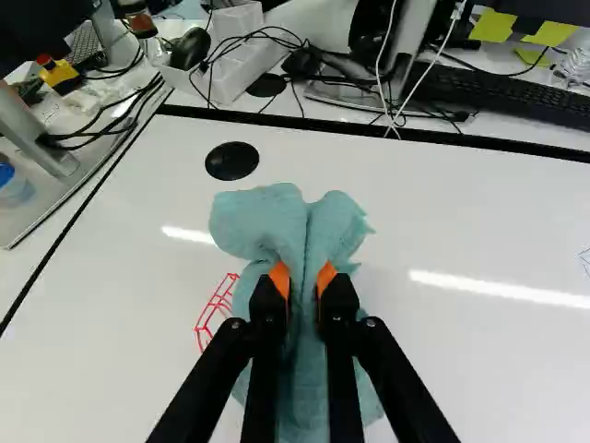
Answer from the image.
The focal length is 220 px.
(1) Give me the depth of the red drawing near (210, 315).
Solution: 240 mm
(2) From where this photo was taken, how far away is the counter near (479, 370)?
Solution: 218 mm
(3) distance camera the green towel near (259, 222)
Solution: 160 mm
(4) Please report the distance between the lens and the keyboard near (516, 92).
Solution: 411 mm
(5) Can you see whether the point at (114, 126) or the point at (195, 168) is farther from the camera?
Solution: the point at (114, 126)
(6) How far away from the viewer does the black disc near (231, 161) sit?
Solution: 351 mm
